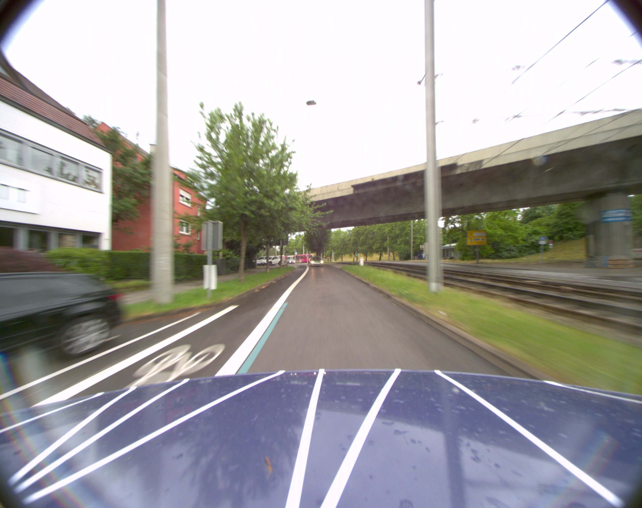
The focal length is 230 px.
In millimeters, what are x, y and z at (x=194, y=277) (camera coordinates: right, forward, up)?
(-8173, 14399, -1357)

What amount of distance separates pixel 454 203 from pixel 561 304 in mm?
19831

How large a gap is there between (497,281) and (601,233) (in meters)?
14.6

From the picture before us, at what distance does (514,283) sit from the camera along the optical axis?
12.1m

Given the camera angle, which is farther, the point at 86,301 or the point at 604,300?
the point at 604,300

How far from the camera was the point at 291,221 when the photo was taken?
53.6 feet

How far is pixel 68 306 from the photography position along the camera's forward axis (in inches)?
146

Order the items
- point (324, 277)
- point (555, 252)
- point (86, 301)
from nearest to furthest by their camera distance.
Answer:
point (86, 301)
point (324, 277)
point (555, 252)

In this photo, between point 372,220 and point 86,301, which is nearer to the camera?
point 86,301

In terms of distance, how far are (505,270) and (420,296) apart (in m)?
21.3

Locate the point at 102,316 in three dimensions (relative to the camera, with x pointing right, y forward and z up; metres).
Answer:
(-3.92, 4.02, -1.06)

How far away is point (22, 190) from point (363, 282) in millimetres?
16440

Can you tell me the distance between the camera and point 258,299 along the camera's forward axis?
353 inches

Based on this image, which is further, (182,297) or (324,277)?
(324,277)

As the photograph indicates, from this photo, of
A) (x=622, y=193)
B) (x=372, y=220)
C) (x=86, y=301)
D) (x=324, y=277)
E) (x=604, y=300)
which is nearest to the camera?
(x=86, y=301)

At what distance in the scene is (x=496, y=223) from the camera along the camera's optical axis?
38.9 metres

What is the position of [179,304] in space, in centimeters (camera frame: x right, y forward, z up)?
(-451, 711, -150)

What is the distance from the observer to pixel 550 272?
64.4ft

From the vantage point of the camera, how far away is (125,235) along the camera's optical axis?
15955mm

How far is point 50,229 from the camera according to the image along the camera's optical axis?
1115 centimetres

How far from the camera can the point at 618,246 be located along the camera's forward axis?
59.9 ft

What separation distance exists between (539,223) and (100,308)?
66.3 m

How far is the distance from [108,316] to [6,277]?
566cm
